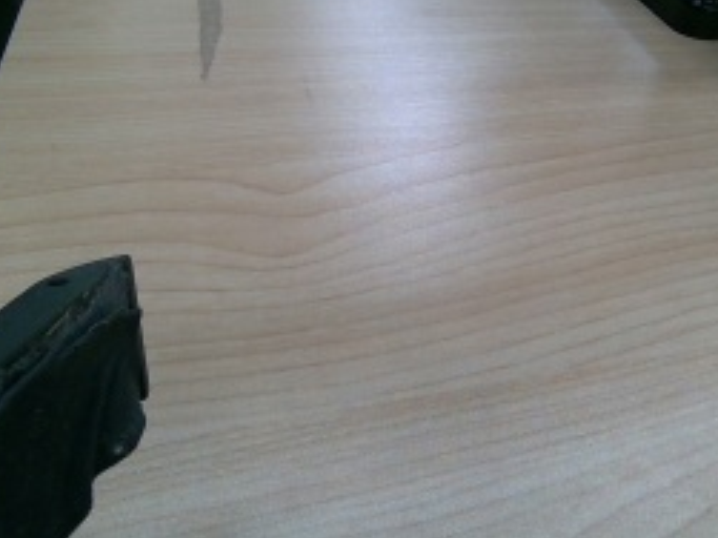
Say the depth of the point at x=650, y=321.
Looks like 15.1 cm.
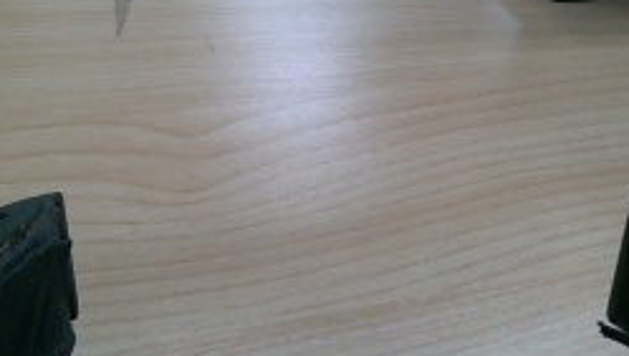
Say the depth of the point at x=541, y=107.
Looks like 20.9 cm.
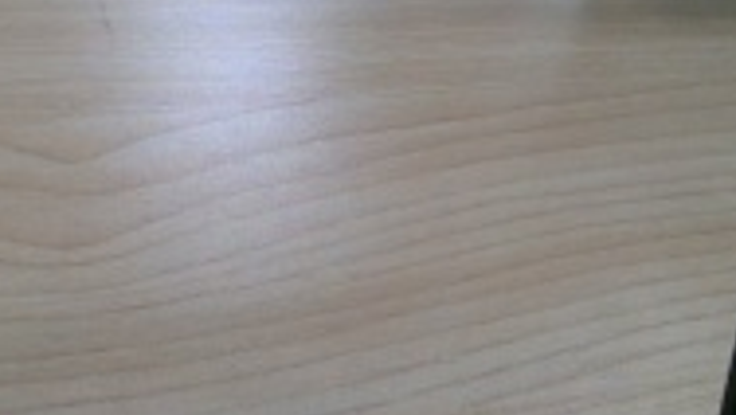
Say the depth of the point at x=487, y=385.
Looks like 15.2 cm.
